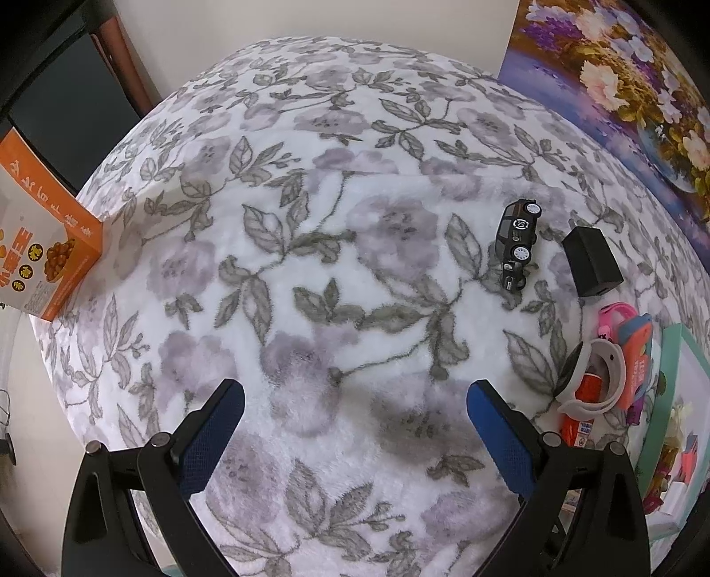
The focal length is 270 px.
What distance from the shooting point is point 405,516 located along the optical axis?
0.418ft

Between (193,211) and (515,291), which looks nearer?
(515,291)

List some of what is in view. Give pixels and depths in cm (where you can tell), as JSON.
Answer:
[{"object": "orange box", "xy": [40, 249]}, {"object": "toy car", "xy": [516, 242], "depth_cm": 14.7}, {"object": "flower painting", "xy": [621, 80]}]

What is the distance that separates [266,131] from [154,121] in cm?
26.3

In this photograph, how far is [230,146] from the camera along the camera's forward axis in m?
0.221

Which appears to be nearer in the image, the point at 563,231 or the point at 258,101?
the point at 563,231

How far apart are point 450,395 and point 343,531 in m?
0.109

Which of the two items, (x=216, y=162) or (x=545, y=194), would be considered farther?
(x=216, y=162)

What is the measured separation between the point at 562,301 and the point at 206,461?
0.769 feet

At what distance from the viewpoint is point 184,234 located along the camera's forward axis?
191 millimetres

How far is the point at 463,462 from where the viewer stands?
13.6 cm

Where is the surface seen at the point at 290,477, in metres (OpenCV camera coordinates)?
(-0.038, 0.104, 0.137)

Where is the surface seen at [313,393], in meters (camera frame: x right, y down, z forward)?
(-0.024, 0.052, 0.153)

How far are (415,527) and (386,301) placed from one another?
0.148 metres

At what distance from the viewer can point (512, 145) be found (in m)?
0.213

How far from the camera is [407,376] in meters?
0.154

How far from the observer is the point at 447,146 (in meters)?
0.210

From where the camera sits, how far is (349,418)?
148 mm
